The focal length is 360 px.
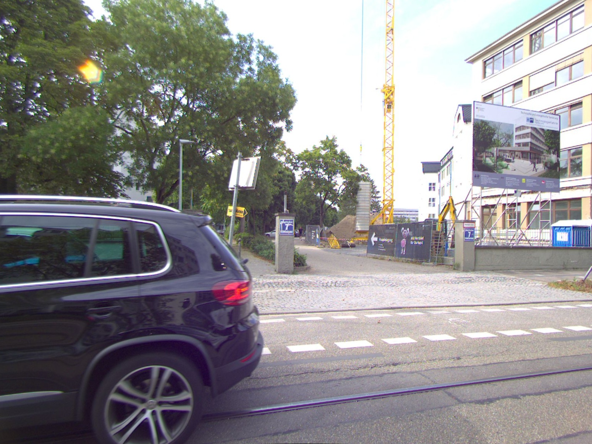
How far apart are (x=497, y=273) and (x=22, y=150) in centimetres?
1962

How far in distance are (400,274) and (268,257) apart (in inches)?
406

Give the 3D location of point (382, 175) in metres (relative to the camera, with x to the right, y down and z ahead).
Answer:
(9.44, -4.81, 39.34)

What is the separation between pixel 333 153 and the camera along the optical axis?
137 ft

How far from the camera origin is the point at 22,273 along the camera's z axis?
2829 millimetres

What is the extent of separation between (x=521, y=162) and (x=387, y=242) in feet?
24.8

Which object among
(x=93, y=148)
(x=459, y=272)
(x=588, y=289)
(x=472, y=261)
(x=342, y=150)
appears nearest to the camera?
(x=588, y=289)

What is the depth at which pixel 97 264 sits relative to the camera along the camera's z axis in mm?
2672

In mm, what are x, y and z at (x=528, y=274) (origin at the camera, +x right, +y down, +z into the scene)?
(8688, 1873, 13289)

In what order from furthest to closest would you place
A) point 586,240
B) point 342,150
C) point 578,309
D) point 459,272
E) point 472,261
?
point 342,150, point 586,240, point 472,261, point 459,272, point 578,309

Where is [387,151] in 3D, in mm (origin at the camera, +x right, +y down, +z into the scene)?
(10208, -7527, 40153)

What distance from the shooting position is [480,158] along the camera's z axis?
50.6ft

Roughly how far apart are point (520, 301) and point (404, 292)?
8.91ft

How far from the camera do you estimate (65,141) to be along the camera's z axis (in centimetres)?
1549

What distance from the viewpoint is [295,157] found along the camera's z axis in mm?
41300

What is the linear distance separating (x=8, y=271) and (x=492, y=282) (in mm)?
12116

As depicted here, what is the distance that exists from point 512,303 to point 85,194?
1769cm

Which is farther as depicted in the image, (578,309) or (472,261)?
(472,261)

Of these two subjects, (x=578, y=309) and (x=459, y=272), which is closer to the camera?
(x=578, y=309)

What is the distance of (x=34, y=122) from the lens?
17.4 m

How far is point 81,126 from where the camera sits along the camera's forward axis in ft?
50.8

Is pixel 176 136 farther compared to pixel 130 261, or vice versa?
pixel 176 136

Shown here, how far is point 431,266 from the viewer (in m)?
14.5
